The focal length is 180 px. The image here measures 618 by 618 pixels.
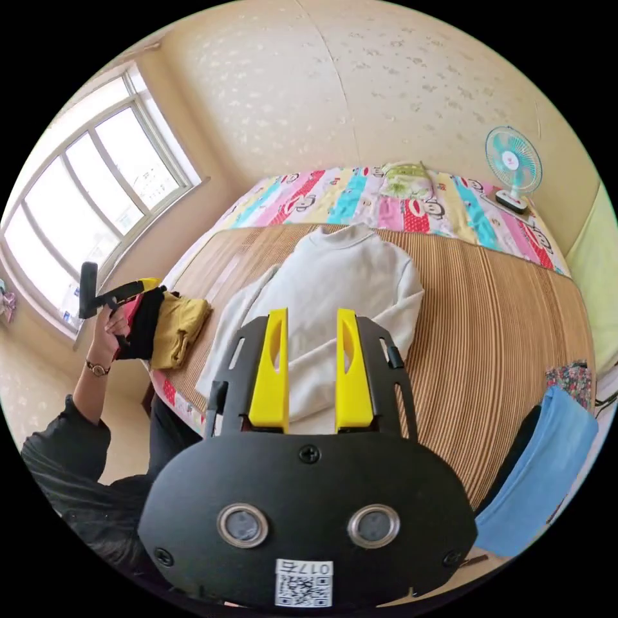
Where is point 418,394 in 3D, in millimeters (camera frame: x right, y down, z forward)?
(257, 180, 348)

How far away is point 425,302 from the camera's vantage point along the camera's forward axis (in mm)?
459

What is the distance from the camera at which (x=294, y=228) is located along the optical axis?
81.9cm

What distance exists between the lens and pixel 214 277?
2.636 feet

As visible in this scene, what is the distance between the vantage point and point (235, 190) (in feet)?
5.414

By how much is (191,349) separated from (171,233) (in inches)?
58.08

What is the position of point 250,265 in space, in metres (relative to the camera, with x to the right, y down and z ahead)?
(-0.256, -0.227, 0.760)

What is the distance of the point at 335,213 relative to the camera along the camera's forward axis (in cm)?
81.4

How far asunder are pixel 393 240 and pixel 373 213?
24.0 cm

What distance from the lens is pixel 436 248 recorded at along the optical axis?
0.545 meters

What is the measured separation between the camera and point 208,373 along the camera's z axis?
0.511m

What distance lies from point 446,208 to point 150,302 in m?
1.487

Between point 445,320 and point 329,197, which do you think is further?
point 329,197

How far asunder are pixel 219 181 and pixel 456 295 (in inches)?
88.11

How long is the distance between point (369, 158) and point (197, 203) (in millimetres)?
1648

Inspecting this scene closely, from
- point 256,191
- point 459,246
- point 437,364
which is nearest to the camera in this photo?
point 437,364

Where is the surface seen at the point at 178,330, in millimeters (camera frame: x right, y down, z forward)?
(-488, 53, 574)

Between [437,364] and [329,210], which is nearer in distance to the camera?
[437,364]

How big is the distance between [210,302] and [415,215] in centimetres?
100.8

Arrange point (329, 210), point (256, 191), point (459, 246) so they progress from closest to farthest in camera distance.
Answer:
point (459, 246)
point (329, 210)
point (256, 191)

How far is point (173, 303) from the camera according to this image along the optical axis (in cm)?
71.0

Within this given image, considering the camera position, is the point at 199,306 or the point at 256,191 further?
the point at 256,191

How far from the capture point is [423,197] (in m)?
0.719
